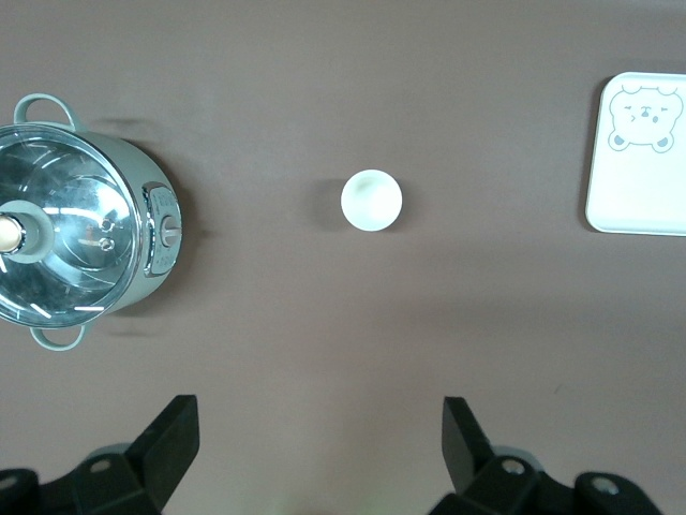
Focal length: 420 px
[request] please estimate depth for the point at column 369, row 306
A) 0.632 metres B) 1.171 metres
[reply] A
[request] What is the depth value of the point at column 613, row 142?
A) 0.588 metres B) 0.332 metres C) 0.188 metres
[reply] A
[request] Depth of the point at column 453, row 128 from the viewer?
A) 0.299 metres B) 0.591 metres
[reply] B
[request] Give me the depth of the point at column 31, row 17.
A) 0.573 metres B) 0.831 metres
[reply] A
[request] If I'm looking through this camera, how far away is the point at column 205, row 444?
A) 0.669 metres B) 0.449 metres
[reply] A
